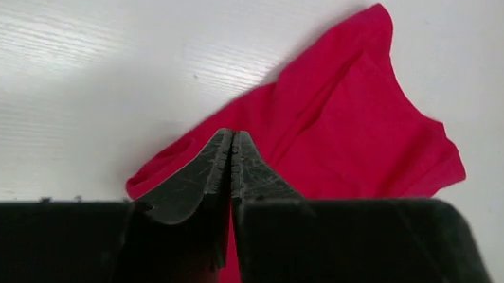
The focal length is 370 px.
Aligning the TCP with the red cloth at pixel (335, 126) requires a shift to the right.
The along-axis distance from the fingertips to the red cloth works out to 12.9 cm.
